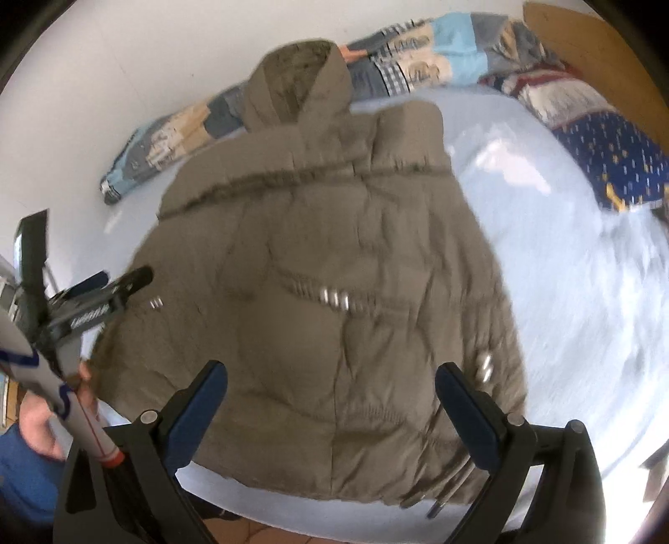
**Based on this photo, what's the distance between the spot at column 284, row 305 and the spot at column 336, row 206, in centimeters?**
I'd say 12.2 centimeters.

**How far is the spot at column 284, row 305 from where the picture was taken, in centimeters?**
Close to 21.9 centimeters.

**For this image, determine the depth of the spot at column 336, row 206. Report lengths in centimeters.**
Around 26.6 centimeters.

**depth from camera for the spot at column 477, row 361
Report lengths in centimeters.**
Roughly 15.1 centimeters.

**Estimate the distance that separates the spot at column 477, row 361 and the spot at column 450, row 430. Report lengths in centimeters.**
I'd say 5.0 centimeters.

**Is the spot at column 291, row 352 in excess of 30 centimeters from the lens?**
no

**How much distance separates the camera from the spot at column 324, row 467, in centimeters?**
15.2 centimeters, roughly.

